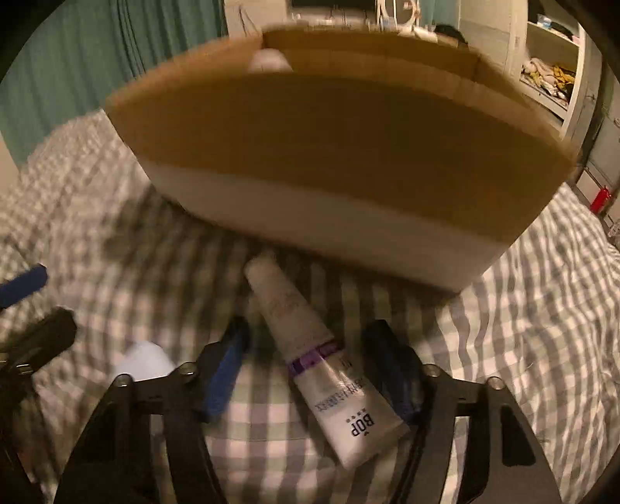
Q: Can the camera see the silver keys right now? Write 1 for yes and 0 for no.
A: 0
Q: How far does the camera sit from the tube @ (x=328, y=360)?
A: 9.7 cm
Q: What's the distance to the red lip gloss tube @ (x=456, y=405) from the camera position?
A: not in frame
